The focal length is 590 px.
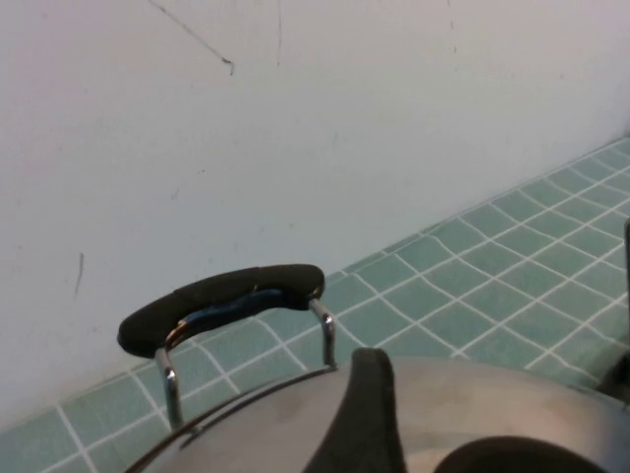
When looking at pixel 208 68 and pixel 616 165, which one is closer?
pixel 208 68

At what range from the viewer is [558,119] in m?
0.600

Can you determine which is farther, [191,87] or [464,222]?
[464,222]

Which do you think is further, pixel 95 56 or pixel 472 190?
pixel 472 190

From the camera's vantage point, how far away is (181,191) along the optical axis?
0.377m

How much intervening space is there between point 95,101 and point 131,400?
22.1cm

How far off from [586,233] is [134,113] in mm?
508

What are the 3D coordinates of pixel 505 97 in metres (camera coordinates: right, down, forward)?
(0.170, -0.129, 0.524)

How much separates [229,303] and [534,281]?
42.1 cm

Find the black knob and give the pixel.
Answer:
(512,458)

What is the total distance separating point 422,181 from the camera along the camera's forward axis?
521 mm

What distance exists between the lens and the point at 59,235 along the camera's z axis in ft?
1.127

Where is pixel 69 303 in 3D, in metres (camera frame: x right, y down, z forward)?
(-0.154, 0.037, 0.380)

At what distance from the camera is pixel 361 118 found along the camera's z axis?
438 mm

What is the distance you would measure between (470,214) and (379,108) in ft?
0.788

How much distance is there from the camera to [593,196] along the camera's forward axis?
0.722 meters

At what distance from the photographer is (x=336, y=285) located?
548mm

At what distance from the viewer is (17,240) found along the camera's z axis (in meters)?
0.330
